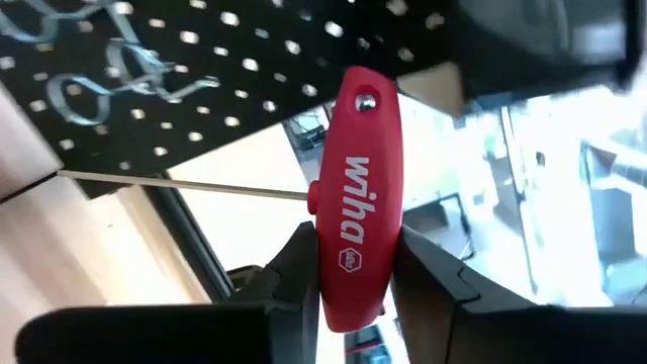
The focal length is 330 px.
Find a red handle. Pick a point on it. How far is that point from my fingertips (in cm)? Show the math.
Where the fingertips would meet: at (359, 238), depth ≈ 10.9 cm
Red handle: at (356, 195), depth ≈ 9.1 cm
Ahead = object depth - fingertip depth = 9.1 - 10.9 = -1.8 cm
Right of the fingertips ≈ -0.3 cm
Down from the fingertips ≈ -1.5 cm
Distance = √(ahead² + right² + down²) = √((-1.8)² + (-0.3)² + (-1.5)²) = 2.4 cm
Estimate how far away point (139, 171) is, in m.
0.211
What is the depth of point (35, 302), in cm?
18.4
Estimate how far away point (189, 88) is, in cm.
18.4
